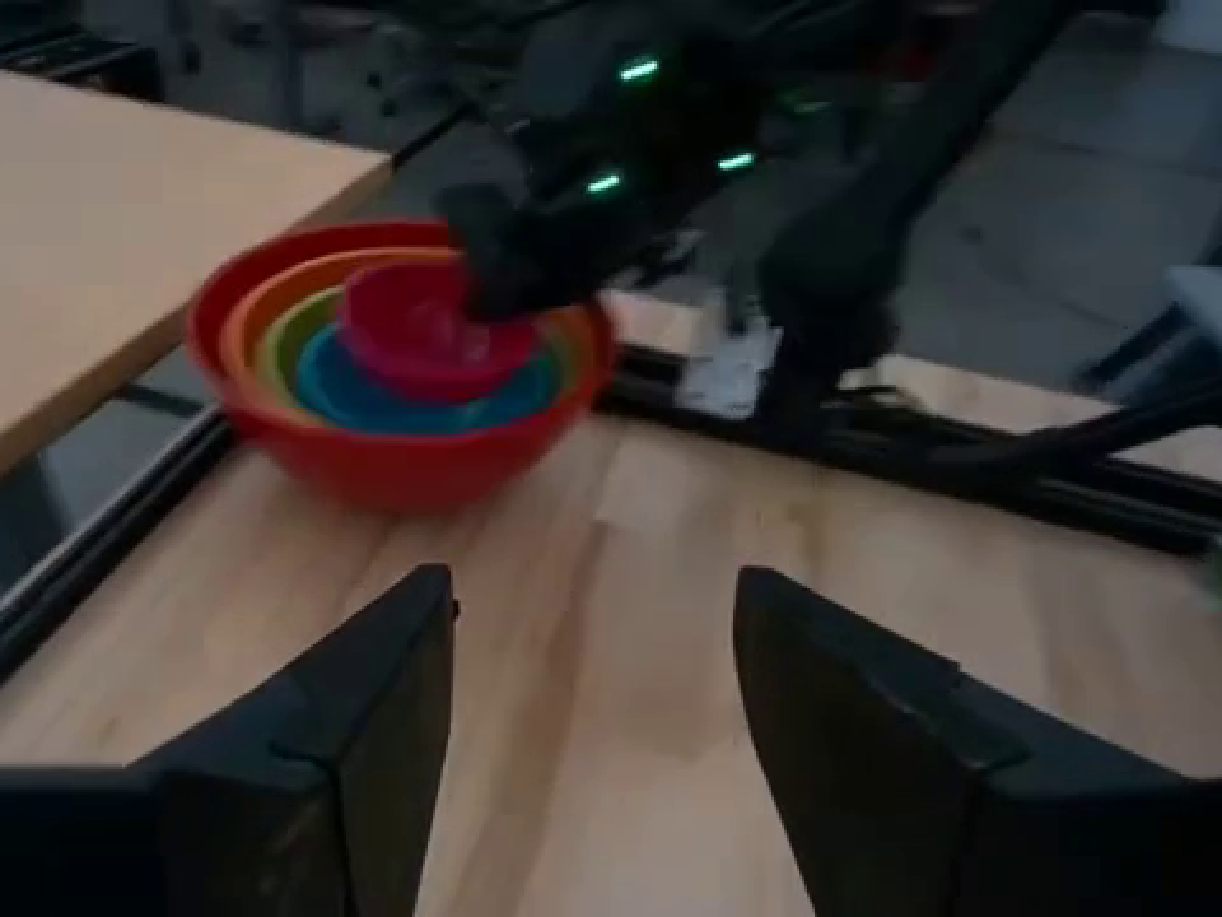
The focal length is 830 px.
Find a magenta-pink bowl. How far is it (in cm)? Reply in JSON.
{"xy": [423, 327], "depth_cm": 51.1}
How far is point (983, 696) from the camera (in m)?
0.072
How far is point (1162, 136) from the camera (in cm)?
398.3
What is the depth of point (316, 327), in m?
0.539
